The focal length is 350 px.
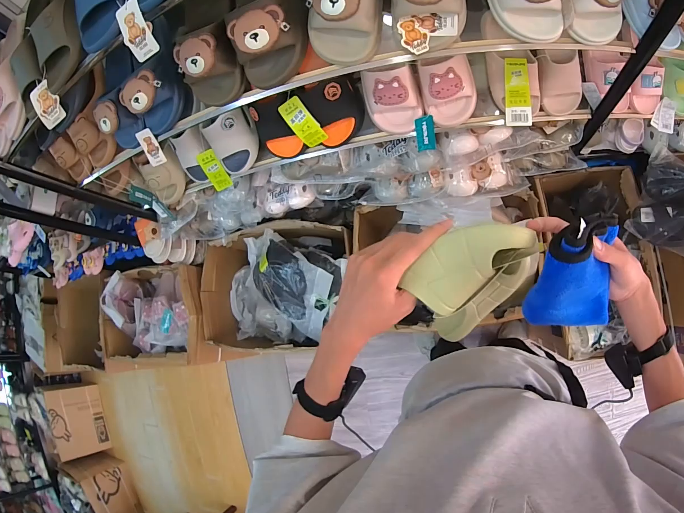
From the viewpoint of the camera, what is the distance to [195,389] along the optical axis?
191.7cm

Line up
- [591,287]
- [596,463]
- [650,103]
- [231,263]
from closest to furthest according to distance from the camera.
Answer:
[596,463]
[591,287]
[650,103]
[231,263]

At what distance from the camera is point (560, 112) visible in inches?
23.12

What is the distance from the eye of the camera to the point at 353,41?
44.3 centimetres

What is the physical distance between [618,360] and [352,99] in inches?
26.87

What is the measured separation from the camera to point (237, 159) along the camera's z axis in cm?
79.7

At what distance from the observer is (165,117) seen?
0.562 metres

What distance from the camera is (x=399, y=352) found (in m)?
1.562

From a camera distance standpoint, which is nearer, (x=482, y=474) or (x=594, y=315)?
(x=482, y=474)

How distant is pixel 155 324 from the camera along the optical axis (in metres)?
1.238

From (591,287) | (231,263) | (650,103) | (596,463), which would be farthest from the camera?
(231,263)

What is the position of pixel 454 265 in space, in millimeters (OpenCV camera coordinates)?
(113, 9, 339)

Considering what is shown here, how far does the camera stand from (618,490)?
0.562 feet

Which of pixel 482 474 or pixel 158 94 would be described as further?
pixel 158 94

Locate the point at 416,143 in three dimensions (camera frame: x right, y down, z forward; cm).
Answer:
(16.1, -25.5, 73.4)

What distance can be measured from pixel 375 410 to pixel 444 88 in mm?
1389

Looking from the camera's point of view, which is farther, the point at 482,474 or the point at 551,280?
the point at 551,280

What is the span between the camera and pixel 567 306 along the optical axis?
321mm

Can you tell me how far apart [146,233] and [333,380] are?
38.00 inches

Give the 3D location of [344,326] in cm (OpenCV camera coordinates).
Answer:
(0.2, 7.8, 37.9)

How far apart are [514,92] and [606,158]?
54.3cm

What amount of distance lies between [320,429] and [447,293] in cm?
25.6

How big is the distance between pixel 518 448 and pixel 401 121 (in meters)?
0.628
